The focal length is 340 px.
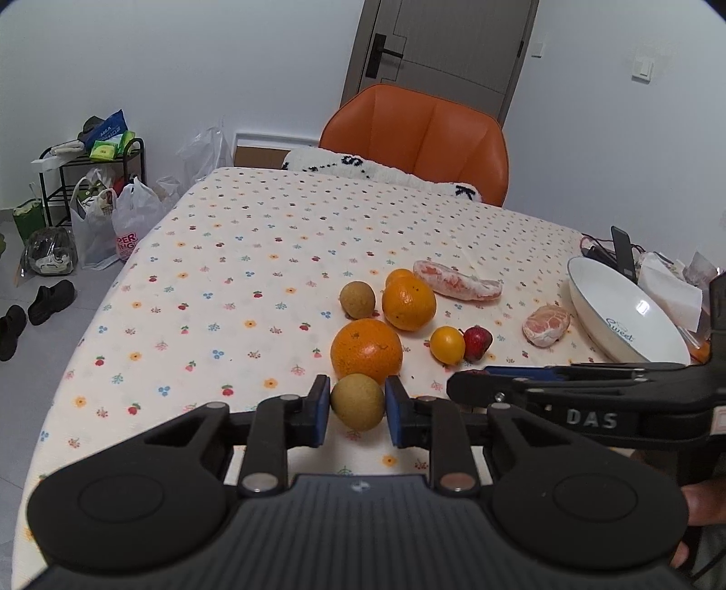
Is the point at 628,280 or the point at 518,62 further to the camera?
the point at 518,62

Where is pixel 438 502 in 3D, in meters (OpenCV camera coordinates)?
(0.015, 0.037, 0.054)

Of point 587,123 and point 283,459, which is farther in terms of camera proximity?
point 587,123

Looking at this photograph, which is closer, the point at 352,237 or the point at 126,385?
the point at 126,385

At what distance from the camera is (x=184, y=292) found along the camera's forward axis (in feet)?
0.751

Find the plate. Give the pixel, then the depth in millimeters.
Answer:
(626, 318), 344 millimeters

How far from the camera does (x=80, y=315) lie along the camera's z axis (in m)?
1.032

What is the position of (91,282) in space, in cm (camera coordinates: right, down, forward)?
(-122.1, -9.6, 117.9)

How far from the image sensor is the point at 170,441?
77mm

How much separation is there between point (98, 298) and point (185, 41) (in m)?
1.265

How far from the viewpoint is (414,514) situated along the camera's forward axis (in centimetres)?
5.1

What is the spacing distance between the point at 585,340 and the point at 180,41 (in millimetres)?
1868

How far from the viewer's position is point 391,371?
7.33 inches

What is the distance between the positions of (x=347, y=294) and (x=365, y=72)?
1572 mm

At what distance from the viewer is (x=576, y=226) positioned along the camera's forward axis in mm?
1140

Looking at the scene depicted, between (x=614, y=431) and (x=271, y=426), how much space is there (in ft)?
0.397

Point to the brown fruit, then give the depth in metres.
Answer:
(356,407), 0.142 metres

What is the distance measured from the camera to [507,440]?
74mm

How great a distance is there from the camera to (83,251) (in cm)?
117.0
